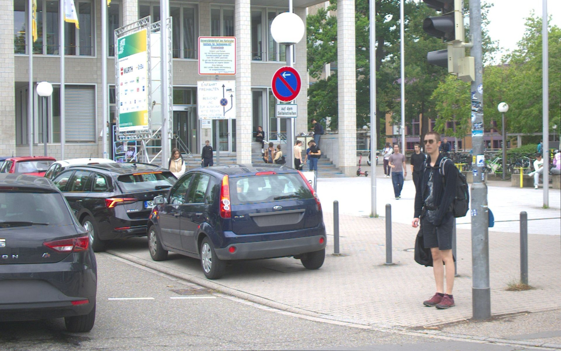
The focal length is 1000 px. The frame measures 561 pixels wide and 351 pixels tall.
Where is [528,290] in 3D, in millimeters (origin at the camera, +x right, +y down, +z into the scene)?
(2733, 1288, 10945)

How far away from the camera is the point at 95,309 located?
26.8ft

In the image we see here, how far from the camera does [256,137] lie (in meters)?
46.6

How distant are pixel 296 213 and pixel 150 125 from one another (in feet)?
59.3

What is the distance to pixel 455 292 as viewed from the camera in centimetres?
1006

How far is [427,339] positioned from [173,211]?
6568 mm

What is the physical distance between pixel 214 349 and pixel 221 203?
486 centimetres

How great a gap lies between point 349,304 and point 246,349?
269 cm

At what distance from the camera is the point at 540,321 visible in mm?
9418

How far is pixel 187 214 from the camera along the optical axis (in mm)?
14153

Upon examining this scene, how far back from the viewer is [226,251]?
1278 centimetres

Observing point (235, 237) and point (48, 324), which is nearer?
point (48, 324)

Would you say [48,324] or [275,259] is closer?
[48,324]

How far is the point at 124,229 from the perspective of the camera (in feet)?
54.1

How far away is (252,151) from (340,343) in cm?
3805

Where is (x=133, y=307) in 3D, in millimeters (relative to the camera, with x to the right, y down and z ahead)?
(-1571, 1458, 10865)

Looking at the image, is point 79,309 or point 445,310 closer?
point 79,309

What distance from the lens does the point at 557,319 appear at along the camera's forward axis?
9.47m

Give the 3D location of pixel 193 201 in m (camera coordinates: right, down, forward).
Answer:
(-1.19, 0.41, 14.09)

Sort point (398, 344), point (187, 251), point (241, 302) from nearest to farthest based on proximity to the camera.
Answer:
point (398, 344), point (241, 302), point (187, 251)

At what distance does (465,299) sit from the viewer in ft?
35.4

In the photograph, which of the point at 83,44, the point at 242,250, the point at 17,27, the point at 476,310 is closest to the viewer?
the point at 476,310

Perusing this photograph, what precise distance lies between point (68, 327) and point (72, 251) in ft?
2.02
